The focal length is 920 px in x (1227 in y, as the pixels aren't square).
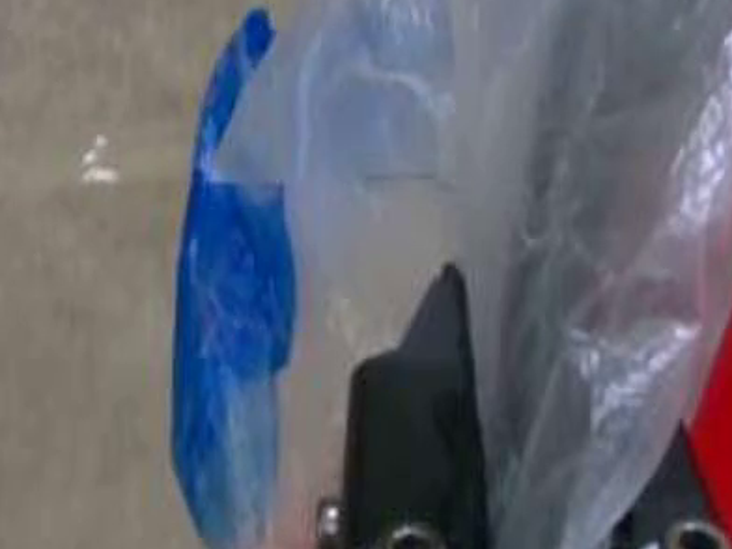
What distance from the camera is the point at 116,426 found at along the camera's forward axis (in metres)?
0.546

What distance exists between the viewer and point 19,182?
595mm

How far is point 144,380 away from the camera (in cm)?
56.6

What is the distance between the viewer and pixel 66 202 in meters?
0.600

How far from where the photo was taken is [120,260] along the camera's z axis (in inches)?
23.41

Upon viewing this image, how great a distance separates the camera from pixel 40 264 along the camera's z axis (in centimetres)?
57.4

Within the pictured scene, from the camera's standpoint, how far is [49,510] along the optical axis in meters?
0.509

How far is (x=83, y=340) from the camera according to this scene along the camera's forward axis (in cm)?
56.2

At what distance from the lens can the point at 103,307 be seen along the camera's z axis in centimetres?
57.7
